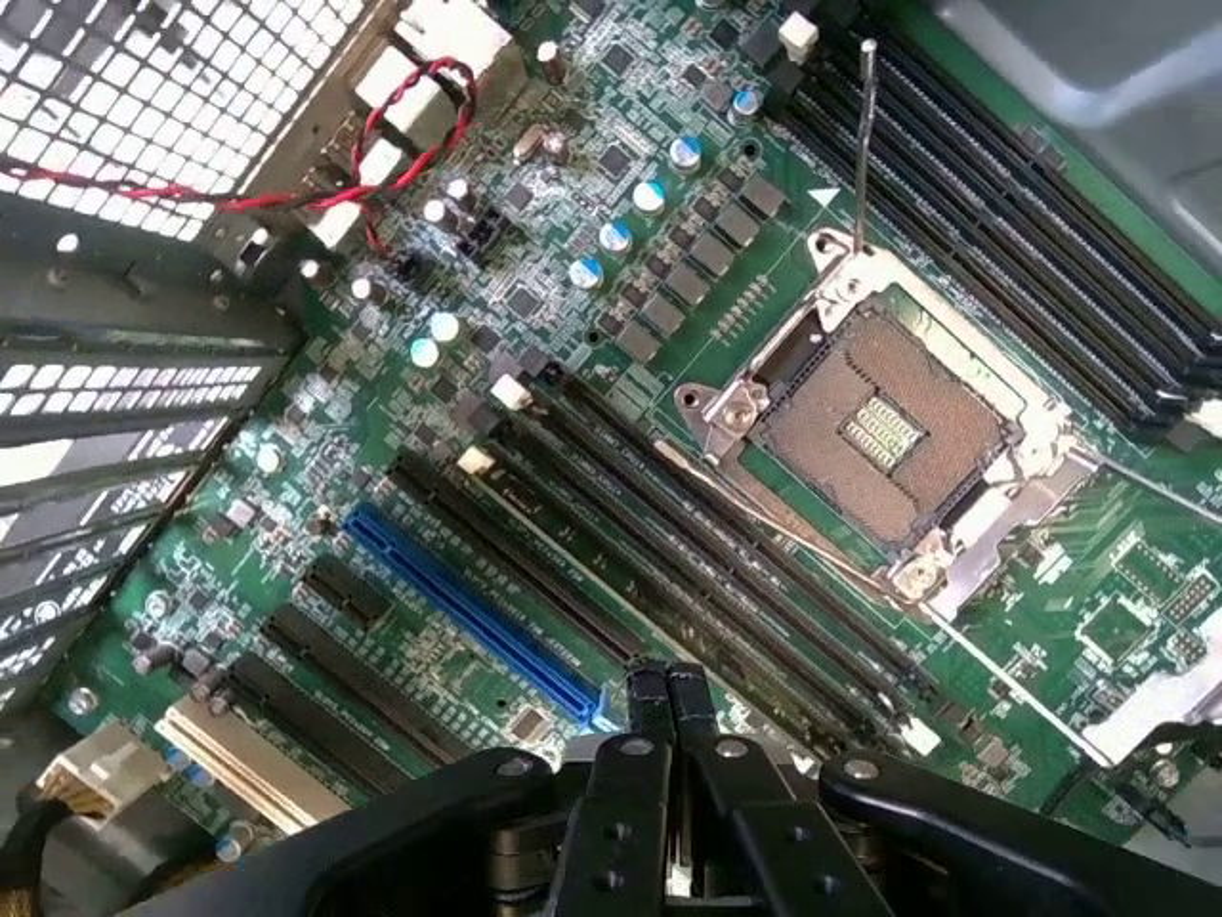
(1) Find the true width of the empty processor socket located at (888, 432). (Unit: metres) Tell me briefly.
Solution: The empty processor socket located at (888, 432) is roughly 0.057 metres across.
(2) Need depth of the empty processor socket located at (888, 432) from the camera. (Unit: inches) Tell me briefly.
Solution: The camera is separated from the empty processor socket located at (888, 432) by 8.3 inches.
